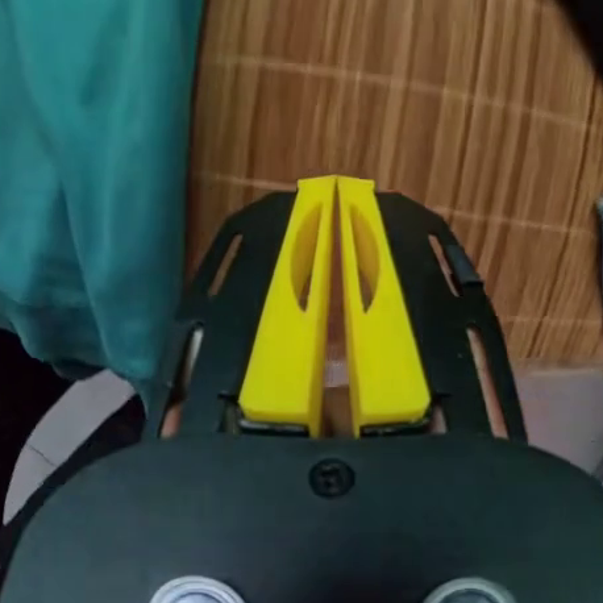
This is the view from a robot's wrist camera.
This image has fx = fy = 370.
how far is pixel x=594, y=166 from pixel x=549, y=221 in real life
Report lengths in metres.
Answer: 0.045 m
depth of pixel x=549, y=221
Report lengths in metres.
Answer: 0.185 m
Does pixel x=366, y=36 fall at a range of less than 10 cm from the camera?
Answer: no
